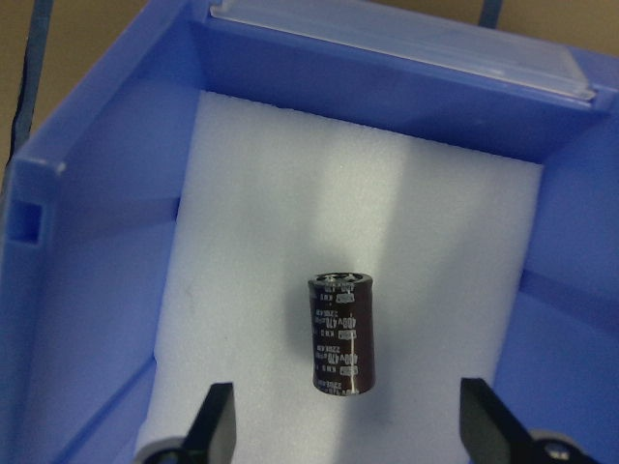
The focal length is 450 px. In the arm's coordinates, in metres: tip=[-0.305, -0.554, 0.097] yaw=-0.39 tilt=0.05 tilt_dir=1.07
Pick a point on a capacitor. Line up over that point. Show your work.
Capacitor: pixel (340, 295)
Where the gripper would land: (337, 355)
Offset right in the picture ≈ 0.001 m
Offset up in the picture ≈ 0.029 m
Picture right, in the arm's axes = (cos(yaw), sin(yaw)) = (cos(-0.39), sin(-0.39)) = (0.925, -0.380)
Picture up, in the arm's axes = (-sin(yaw), cos(yaw)) = (0.380, 0.925)
Move = offset right × picture right + offset up × picture up = 0.001 × (0.925, -0.380) + 0.029 × (0.380, 0.925) = (0.012, 0.026) m
New position = tip + move = (-0.305, -0.554) + (0.012, 0.026) = (-0.293, -0.528) m
Distance to move = √(0.012² + 0.026²) = 0.029 m
Lined up before moving (within 0.02 m)? 0.029 ≥ 0.02, so no
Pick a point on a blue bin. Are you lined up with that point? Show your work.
Blue bin: pixel (95, 184)
Where the gripper would land: (337, 355)
Offset right in the picture ≈ -0.078 m
Offset up in the picture ≈ 0.076 m
Picture right, in the arm's axes = (cos(yaw), sin(yaw)) = (cos(-0.39), sin(-0.39)) = (0.925, -0.380)
Picture up, in the arm's axes = (-sin(yaw), cos(yaw)) = (0.380, 0.925)
Move = offset right × picture right + offset up × picture up = -0.078 × (0.925, -0.380) + 0.076 × (0.380, 0.925) = (-0.043, 0.100) m
New position = tip + move = (-0.305, -0.554) + (-0.043, 0.100) = (-0.348, -0.454) m
Distance to move = √((-0.043)² + 0.100²) = 0.109 m
Lined up (within 0.02 m)? 0.109 ≥ 0.02, so no
